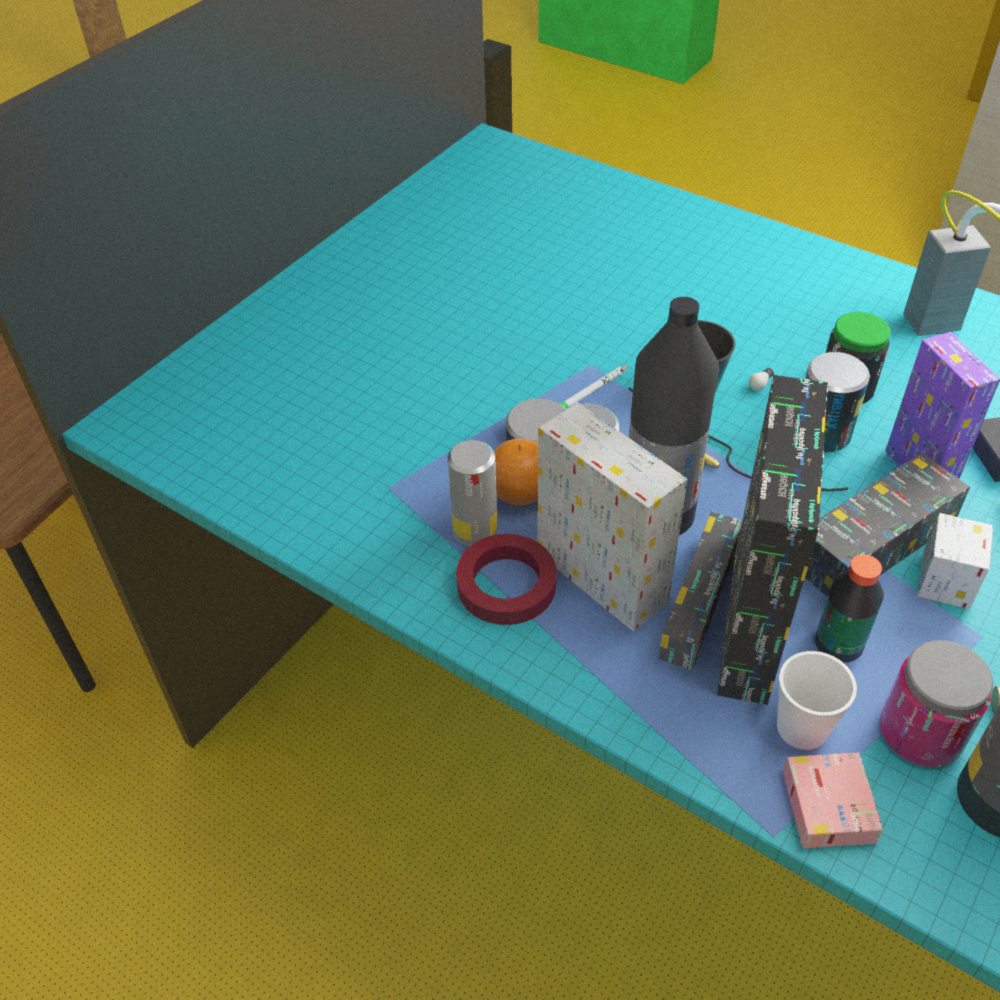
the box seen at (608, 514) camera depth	45 inches
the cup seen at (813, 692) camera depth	45 inches
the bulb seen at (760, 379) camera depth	58 inches
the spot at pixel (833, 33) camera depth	155 inches
